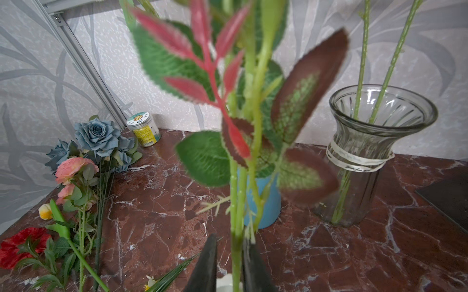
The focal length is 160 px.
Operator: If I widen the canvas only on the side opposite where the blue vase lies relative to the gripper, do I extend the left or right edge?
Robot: left
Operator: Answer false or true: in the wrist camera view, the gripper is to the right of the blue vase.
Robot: false
